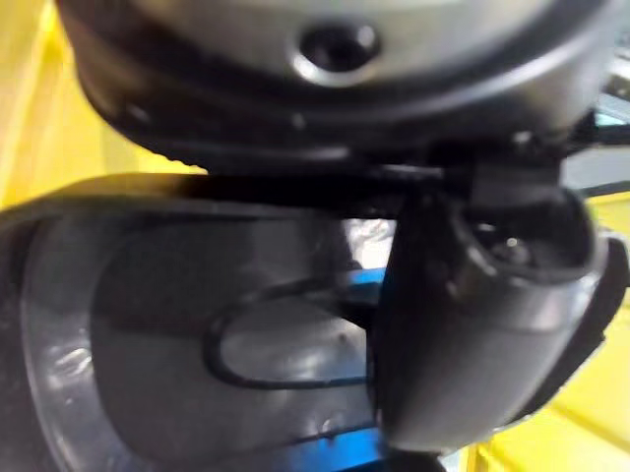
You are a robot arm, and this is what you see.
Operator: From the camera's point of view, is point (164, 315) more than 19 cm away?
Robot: no
